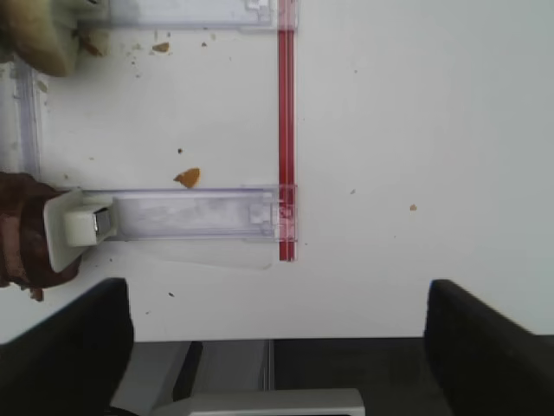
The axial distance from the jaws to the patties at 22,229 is 10.0 centimeters.
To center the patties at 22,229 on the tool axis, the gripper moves 13.2 centimeters to the left and 2.3 centimeters down.
